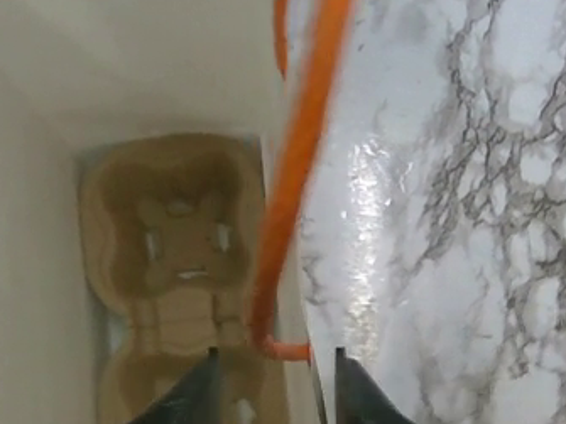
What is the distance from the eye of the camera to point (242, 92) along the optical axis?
342mm

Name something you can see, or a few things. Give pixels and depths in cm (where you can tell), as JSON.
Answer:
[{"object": "orange handle", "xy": [310, 100]}, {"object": "brown cardboard cup carrier", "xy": [174, 320], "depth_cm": 37.1}]

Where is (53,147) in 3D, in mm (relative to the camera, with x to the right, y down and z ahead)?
(-118, -32, 351)

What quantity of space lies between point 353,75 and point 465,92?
0.07 meters

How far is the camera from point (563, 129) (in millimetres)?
439

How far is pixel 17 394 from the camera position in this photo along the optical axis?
0.879ft

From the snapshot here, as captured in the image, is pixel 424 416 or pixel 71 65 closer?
pixel 71 65

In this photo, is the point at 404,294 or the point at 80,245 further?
the point at 404,294

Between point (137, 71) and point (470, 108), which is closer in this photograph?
point (137, 71)

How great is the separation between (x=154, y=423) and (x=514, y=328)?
1.141ft

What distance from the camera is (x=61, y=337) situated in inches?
13.04

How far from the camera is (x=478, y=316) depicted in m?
0.41

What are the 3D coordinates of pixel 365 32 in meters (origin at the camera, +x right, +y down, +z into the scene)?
(0.056, -0.119, 0.459)

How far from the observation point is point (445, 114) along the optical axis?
1.454ft

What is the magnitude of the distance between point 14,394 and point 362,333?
0.21m

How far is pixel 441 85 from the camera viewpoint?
0.45 m

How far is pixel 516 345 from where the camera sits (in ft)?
1.32

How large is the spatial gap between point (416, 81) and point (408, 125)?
0.03 meters
